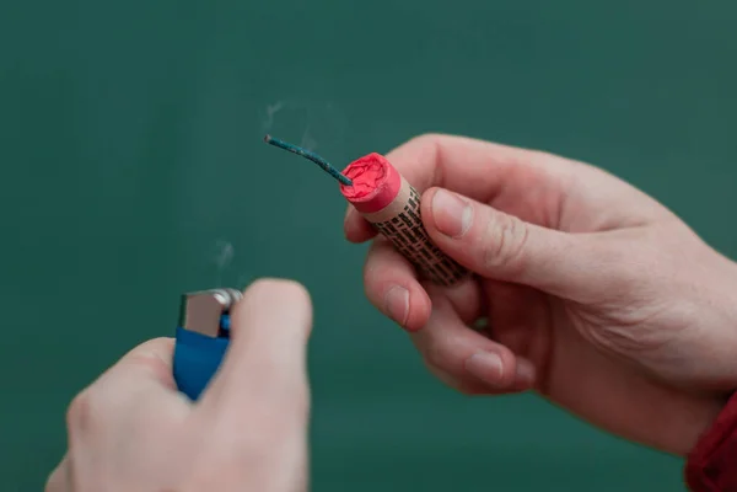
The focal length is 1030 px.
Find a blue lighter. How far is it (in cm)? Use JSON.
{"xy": [202, 337], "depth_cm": 34.2}
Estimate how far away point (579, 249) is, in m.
0.416
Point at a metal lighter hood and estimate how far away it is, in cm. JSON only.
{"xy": [206, 310], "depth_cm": 34.1}
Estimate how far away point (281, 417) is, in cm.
30.1
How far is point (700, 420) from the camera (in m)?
0.473
